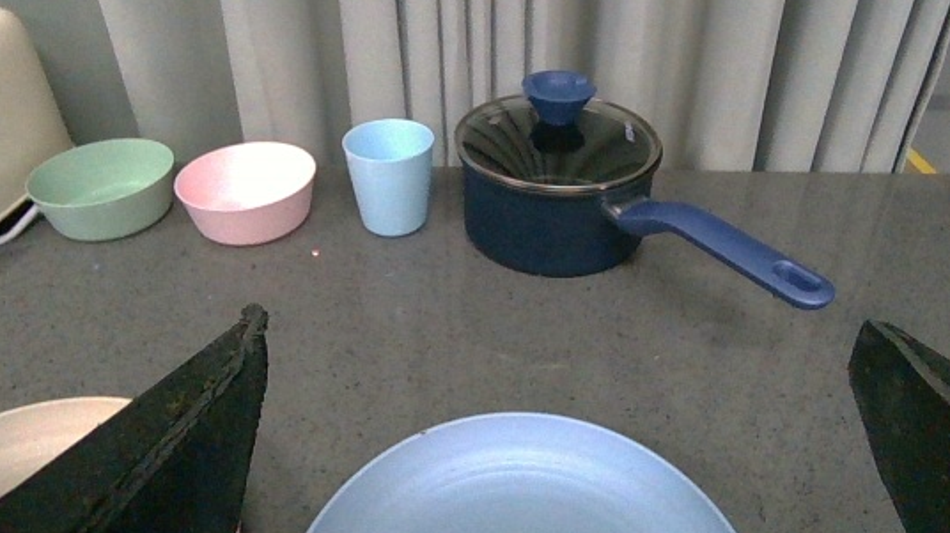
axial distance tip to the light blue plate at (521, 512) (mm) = 161
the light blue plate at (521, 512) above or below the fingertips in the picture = below
